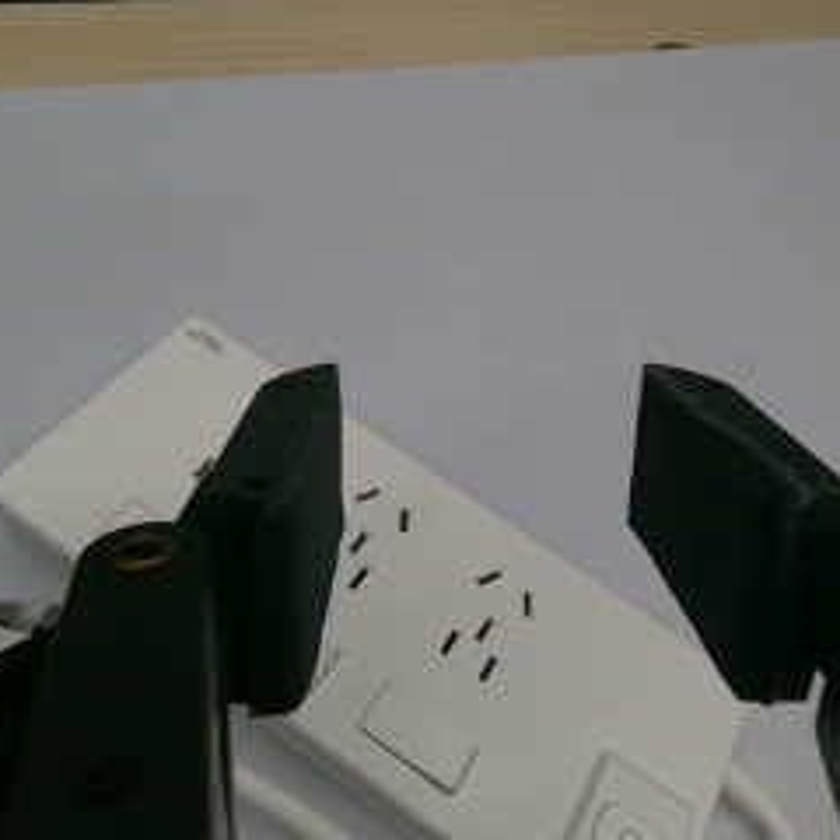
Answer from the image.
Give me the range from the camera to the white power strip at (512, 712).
20.5 cm
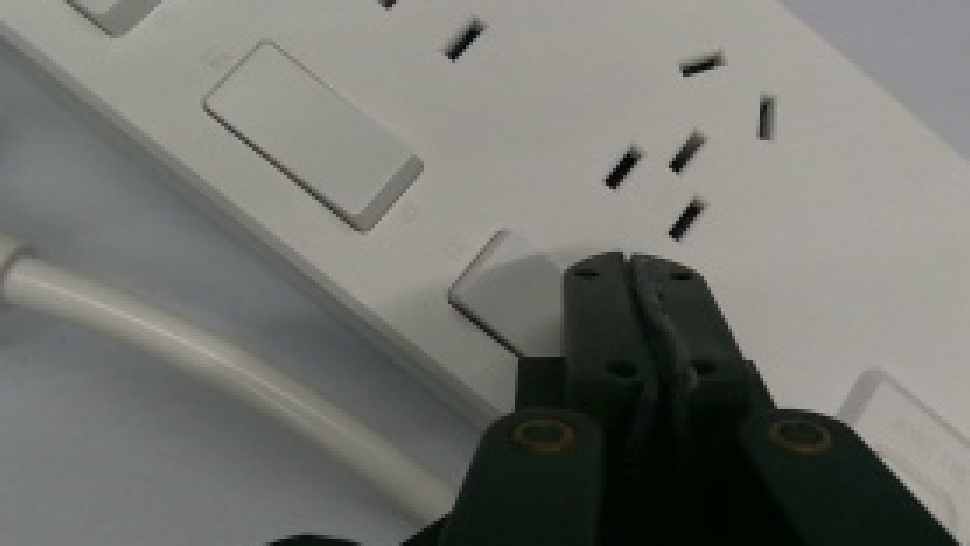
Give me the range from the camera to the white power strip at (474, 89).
11.6 cm
